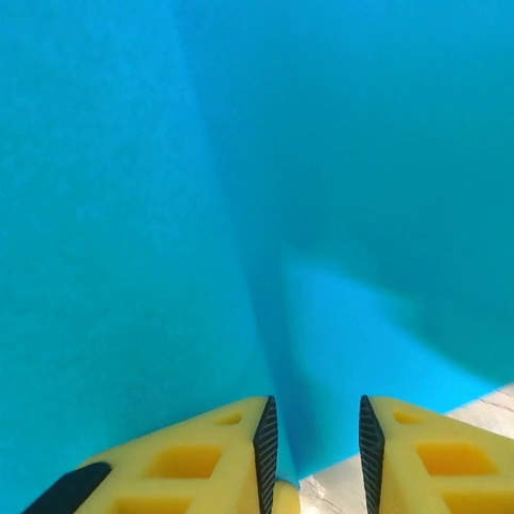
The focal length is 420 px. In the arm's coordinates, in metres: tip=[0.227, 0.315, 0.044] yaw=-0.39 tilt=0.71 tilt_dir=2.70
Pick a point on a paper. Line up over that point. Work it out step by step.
Paper: pixel (348, 161)
Going straight down, the gripper lands at: (394, 348)
Offset right in the picture ≈ -0.010 m
Offset up in the picture ≈ 0.051 m
Picture right, in the arm's axes = (cos(yaw), sin(yaw)) = (cos(-0.39), sin(-0.39)) = (0.925, -0.380)
Picture up, in the arm's axes = (-sin(yaw), cos(yaw)) = (0.380, 0.925)
Move = offset right × picture right + offset up × picture up = -0.010 × (0.925, -0.380) + 0.051 × (0.380, 0.925) = (0.010, 0.051) m
New position = tip + move = (0.227, 0.315) + (0.010, 0.051) = (0.237, 0.366) m
Length of the move = √(0.010² + 0.051²) = 0.052 m
Lined up before the move (within 0.02 m)? 0.052 ≥ 0.02, so no
